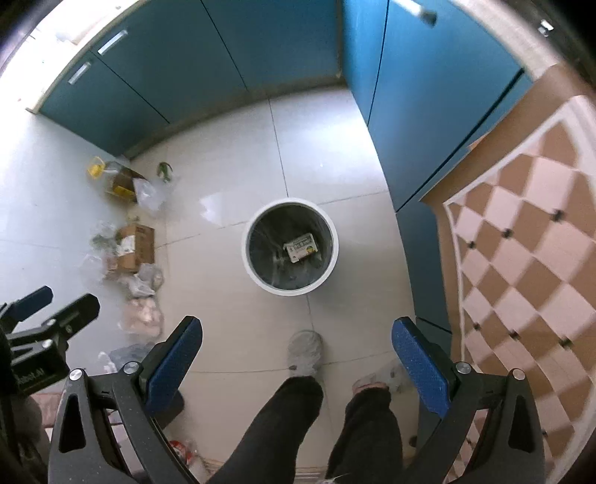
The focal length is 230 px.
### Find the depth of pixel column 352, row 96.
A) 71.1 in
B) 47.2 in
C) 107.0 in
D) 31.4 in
D

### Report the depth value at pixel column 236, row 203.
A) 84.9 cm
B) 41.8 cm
A

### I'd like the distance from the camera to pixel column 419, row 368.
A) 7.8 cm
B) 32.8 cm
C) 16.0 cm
A

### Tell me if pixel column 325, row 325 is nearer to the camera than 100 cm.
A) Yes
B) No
A

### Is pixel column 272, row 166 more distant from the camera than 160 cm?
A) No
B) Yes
A

